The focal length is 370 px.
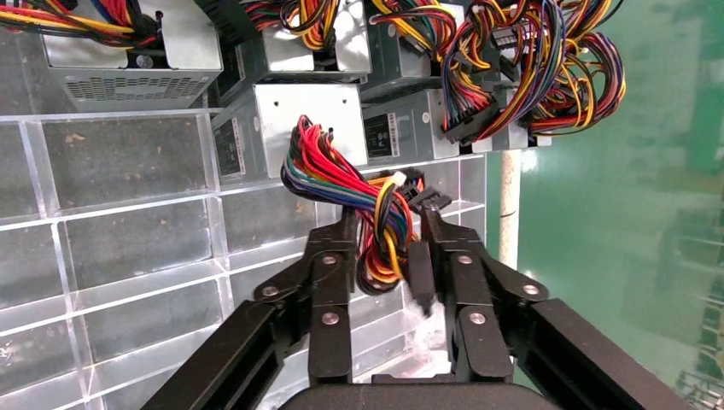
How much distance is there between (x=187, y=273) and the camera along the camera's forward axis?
350mm

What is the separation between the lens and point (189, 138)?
1.100ft

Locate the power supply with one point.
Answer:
[315,115]

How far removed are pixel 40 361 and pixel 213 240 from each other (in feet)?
0.532

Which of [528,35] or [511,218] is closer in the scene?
[528,35]

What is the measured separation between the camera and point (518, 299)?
0.102 metres

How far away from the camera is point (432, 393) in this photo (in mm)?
67

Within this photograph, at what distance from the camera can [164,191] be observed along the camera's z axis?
33.3 centimetres

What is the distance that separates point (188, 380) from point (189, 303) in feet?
1.042

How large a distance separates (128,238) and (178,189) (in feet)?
0.195

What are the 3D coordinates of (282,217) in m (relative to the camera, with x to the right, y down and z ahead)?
(-0.089, 0.009, 0.402)

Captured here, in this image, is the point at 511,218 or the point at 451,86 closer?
the point at 451,86

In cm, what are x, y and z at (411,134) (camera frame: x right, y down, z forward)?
(4.4, -7.0, 35.2)

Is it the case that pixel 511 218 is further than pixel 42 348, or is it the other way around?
pixel 511 218

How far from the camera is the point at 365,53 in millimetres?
283

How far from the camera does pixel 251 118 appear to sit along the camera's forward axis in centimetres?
26.5

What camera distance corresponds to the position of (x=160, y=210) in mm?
334

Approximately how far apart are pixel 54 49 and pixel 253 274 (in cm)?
26.0
